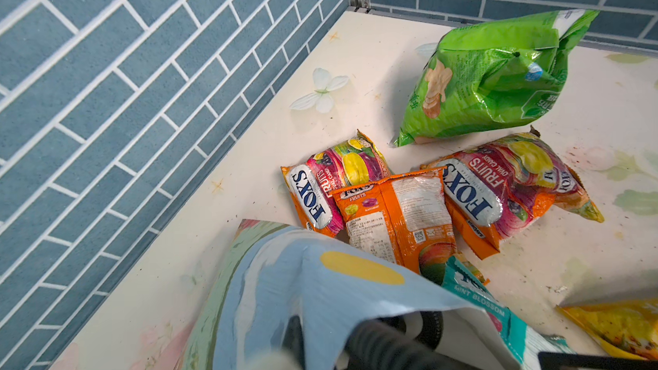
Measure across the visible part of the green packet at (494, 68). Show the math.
Actual span: about 11.6 cm
Opposite edges: (486, 23), (505, 128)
Apparent span = sqrt((505 - 486)^2 + (128 - 23)^2) = 107 px
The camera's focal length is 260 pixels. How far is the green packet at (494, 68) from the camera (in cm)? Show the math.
Distance = focal length * actual span / apparent span = 260 * 11.6 / 107 = 28.2 cm
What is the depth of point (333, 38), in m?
0.57
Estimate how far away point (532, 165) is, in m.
0.26
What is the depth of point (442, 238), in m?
0.28
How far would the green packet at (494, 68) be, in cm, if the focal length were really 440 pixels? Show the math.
Distance = focal length * actual span / apparent span = 440 * 11.6 / 107 = 47.7 cm
